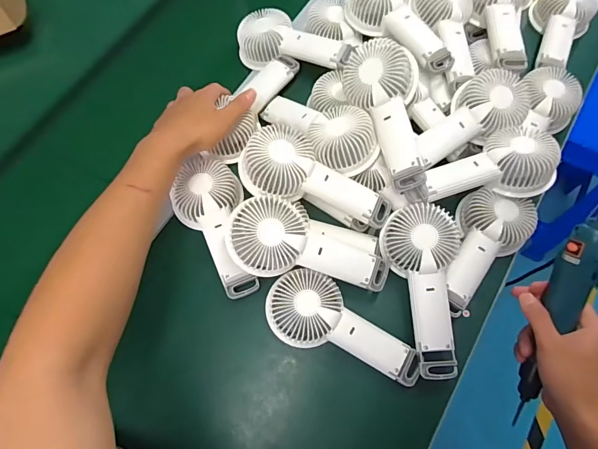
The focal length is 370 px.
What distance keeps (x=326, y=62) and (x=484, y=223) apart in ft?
0.968

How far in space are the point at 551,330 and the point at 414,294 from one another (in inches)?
5.42

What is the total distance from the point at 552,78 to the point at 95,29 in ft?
2.376

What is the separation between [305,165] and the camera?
42.1cm

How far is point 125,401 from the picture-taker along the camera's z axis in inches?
15.07

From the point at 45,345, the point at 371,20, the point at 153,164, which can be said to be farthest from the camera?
the point at 371,20

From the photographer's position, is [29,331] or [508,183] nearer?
[29,331]

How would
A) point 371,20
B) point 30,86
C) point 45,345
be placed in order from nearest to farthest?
point 45,345
point 371,20
point 30,86

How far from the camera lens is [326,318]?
0.393m

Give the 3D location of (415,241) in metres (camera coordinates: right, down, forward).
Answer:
(0.127, 0.019, 0.402)

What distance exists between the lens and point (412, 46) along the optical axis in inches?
19.66

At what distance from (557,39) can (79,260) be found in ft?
2.171

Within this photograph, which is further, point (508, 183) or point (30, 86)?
point (30, 86)

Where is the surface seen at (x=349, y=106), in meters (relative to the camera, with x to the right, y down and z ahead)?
(0.061, -0.140, 0.455)

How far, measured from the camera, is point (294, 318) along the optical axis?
1.298ft

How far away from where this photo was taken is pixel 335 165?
44.3cm

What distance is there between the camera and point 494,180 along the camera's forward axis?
442mm

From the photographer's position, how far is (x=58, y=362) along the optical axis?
0.797ft

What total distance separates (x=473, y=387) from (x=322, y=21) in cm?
91.7

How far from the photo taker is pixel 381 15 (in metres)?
0.514

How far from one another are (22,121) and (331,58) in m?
0.514

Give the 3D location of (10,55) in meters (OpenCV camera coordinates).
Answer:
(-0.451, -0.262, 0.610)
